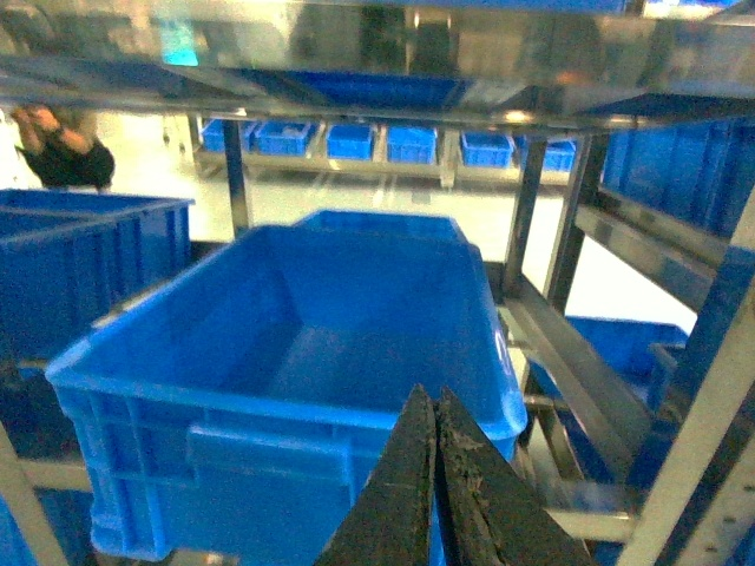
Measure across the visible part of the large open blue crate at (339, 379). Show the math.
Real size ~ 34.0 cm
Endpoints: (83, 454), (502, 332)
Apparent size = sqrt((502 - 83)**2 + (454 - 332)**2) = 436 px
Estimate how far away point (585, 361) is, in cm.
71.9
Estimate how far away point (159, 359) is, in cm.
42.9
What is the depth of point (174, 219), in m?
1.069
